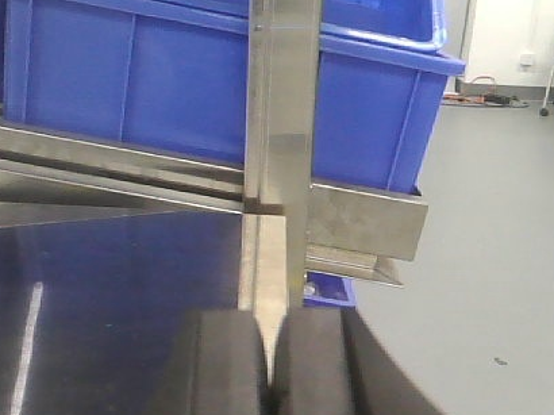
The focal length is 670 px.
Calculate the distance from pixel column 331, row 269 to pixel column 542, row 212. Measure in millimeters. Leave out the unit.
2107

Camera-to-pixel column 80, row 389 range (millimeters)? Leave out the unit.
365

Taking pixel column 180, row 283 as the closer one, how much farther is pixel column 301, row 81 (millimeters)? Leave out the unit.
115

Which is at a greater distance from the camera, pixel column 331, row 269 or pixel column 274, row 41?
pixel column 331, row 269

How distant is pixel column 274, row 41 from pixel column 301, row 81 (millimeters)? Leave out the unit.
44

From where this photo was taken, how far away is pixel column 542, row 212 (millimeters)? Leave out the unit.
2592

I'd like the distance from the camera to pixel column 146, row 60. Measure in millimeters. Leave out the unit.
655

